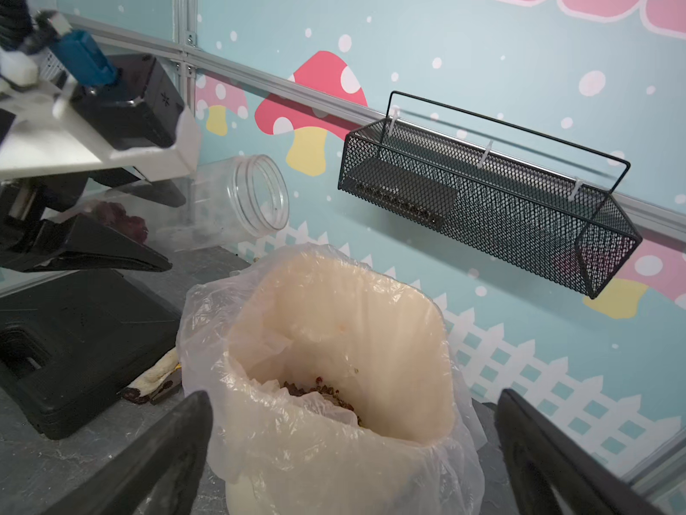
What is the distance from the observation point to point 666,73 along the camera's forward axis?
370 millimetres

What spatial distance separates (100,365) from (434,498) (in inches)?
17.57

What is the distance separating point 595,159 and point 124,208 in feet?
1.997

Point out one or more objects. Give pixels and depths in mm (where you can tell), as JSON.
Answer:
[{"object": "clear lidless jar", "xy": [235, 201]}, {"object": "cream bin", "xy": [434, 356], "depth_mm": 308}]

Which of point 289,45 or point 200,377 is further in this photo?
point 289,45

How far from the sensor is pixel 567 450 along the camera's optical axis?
69mm

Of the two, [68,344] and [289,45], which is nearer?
[68,344]

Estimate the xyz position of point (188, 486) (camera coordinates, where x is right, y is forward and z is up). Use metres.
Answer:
(-0.044, 0.087, -0.062)

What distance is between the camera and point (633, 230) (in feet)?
1.014

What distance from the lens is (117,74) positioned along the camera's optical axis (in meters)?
0.131

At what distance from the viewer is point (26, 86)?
0.401 ft

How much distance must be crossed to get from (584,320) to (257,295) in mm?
579

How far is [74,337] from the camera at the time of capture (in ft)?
1.421

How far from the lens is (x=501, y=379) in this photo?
2.044 feet

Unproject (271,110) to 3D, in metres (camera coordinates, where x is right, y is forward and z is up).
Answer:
(-0.163, 0.660, 0.316)

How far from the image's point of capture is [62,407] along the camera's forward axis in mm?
368

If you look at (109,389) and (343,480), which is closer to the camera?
(343,480)

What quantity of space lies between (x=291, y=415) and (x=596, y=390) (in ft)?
2.093
